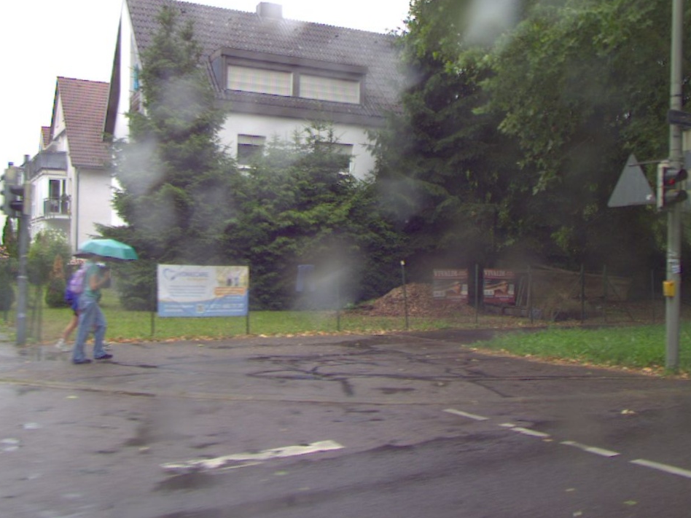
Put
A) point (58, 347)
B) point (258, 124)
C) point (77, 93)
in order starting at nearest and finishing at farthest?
1. point (58, 347)
2. point (258, 124)
3. point (77, 93)

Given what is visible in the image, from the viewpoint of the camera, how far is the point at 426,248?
2600 centimetres

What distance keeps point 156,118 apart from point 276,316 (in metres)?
7.99

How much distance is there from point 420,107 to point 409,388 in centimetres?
1784

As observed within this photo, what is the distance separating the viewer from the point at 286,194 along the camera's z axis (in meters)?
23.3

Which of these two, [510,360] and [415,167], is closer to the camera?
[510,360]

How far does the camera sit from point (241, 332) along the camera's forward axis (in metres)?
14.3

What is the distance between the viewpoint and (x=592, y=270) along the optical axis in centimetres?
2484

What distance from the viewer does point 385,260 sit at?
25.2 meters

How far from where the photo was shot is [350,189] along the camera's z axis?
24.5 m

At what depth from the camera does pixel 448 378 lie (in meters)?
9.05

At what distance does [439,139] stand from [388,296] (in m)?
6.16

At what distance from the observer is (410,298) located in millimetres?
22397

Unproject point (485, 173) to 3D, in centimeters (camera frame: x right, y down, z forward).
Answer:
(510, -302, 2689)

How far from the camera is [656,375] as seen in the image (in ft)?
32.1

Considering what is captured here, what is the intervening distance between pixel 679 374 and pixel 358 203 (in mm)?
15795

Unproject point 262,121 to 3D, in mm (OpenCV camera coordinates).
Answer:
(-3225, -5112, 27452)

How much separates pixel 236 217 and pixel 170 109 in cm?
384

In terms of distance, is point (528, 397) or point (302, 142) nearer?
point (528, 397)

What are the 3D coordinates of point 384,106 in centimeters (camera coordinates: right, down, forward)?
(127, -495, 2445)

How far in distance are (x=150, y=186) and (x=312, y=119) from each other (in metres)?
6.23

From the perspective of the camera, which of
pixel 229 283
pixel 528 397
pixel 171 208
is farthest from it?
pixel 171 208

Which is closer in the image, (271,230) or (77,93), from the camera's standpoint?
(271,230)
